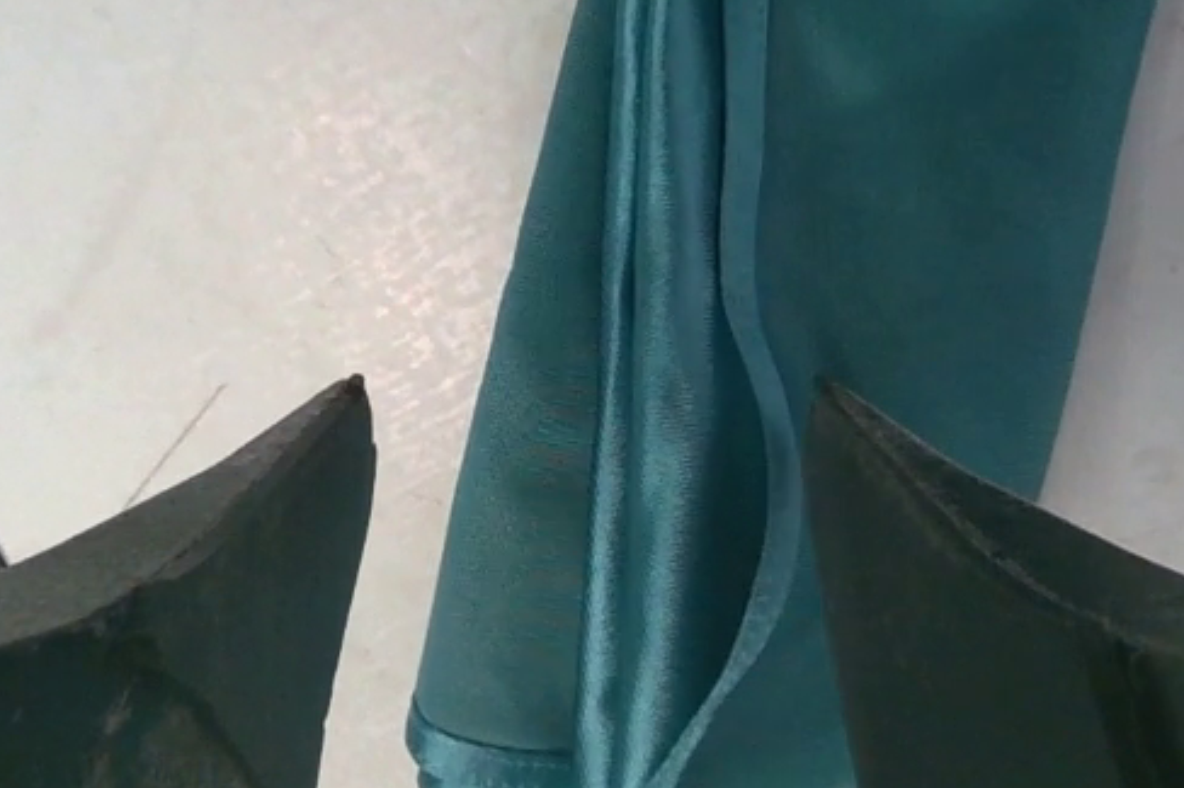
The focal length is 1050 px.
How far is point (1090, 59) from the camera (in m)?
0.165
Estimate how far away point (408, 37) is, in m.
0.192
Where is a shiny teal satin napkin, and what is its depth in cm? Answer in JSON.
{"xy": [818, 209], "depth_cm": 17.3}
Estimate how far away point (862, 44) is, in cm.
16.8
